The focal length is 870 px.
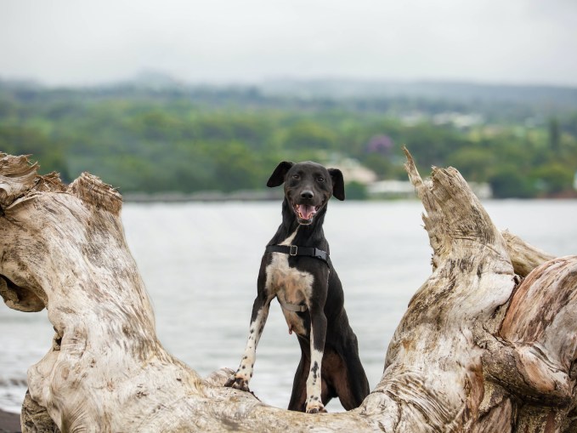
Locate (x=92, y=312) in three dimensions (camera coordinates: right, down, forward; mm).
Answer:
(-1298, 635, 5782)

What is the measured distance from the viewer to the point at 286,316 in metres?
6.09

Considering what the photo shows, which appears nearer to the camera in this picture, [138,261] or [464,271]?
[464,271]

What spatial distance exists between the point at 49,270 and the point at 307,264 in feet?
6.13

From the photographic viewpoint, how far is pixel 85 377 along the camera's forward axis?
5.43 meters

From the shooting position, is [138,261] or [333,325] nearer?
[333,325]

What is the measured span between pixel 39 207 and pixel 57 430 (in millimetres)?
1608

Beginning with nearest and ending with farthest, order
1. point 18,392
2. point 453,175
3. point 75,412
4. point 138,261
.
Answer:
point 75,412 < point 453,175 < point 18,392 < point 138,261

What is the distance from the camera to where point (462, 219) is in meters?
6.55

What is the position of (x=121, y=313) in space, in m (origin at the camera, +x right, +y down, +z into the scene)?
(-1.12, 0.65, 5.87)

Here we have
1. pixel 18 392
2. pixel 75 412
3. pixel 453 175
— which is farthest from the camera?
pixel 18 392

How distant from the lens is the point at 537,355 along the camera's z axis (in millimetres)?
5649

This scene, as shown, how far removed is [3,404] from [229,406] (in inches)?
224

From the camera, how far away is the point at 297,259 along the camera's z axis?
573cm

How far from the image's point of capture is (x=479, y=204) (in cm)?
656

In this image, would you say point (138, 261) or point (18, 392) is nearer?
point (18, 392)

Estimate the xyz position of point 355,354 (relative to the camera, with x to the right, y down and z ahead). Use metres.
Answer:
(0.48, 0.99, 6.28)

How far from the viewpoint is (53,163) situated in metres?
74.9

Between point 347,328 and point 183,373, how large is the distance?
4.24 feet

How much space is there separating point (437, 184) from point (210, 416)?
8.16 ft

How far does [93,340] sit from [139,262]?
102ft

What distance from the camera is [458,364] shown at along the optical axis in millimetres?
5826

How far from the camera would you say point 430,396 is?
568cm
